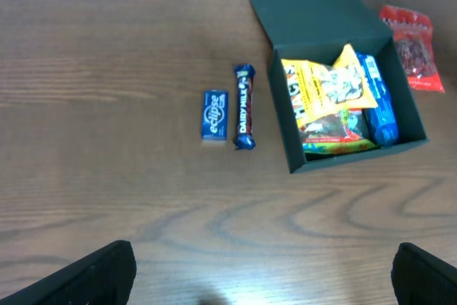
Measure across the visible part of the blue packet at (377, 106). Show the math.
True span ≈ 15.8 cm
Opposite edges: (366, 55), (387, 145)
Span in pixels = sqrt((387 - 366)^2 + (145 - 55)^2) = 92 px
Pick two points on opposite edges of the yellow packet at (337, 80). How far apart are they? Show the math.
True span ≈ 12.5 cm
Opposite edges: (290, 93), (364, 73)
Span in pixels = sqrt((364 - 290)^2 + (93 - 73)^2) = 77 px
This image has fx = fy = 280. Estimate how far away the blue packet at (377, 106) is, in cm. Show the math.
Distance from the camera = focal length * true span / span in pixels = 280 * 15.8 / 92 = 48.1 cm
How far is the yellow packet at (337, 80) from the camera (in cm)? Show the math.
Distance from the camera = focal length * true span / span in pixels = 280 * 12.5 / 77 = 45.5 cm
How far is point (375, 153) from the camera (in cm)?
42.2
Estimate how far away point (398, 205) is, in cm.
47.3
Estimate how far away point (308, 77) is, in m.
0.44
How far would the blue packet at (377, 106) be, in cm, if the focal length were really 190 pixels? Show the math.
Distance from the camera = focal length * true span / span in pixels = 190 * 15.8 / 92 = 32.6 cm
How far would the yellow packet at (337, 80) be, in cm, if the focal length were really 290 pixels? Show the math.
Distance from the camera = focal length * true span / span in pixels = 290 * 12.5 / 77 = 47.1 cm
